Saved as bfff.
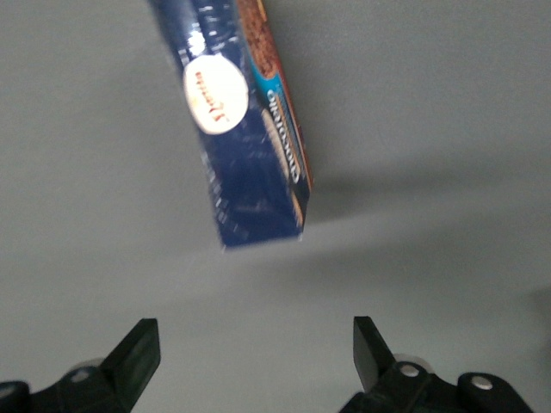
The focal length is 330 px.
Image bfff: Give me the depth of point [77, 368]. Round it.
About 11 centimeters.

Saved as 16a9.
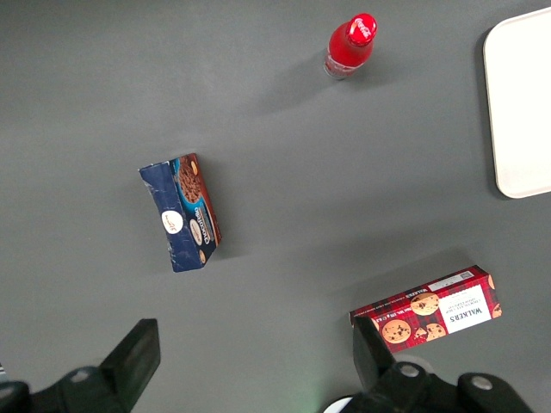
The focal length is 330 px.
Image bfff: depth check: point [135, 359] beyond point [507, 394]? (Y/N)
Y.

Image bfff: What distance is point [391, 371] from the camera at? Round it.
About 10 centimeters.

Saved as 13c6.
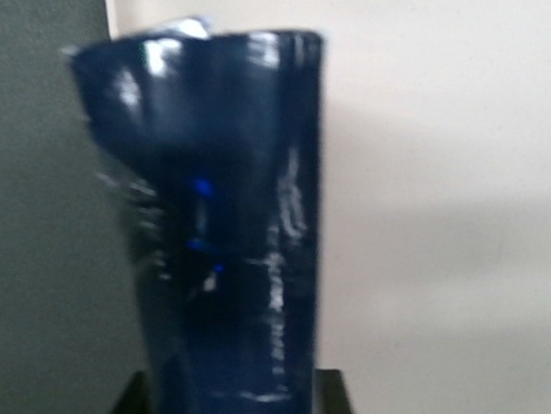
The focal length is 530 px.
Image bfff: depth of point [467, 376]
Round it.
About 10 centimeters.

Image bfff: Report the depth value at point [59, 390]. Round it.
About 10 centimeters.

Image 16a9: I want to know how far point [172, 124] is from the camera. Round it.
About 49 centimeters.

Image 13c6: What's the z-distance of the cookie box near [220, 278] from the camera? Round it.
About 10 centimeters.

